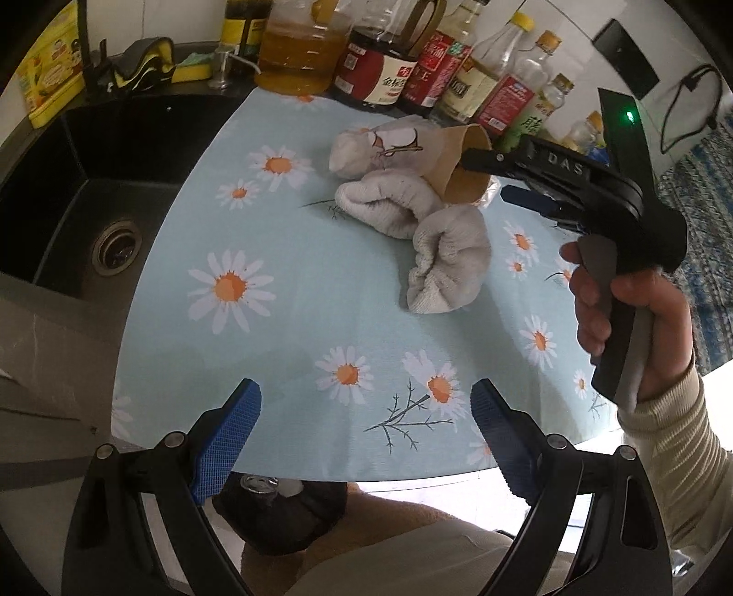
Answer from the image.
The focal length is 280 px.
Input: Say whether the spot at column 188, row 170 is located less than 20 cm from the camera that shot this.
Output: No
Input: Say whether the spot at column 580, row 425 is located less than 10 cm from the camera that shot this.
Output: No
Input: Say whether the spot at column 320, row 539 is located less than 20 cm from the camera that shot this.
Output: No
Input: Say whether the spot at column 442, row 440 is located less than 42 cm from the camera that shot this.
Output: Yes
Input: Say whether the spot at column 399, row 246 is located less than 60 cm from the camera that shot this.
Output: Yes
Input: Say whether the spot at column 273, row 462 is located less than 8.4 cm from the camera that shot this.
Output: No
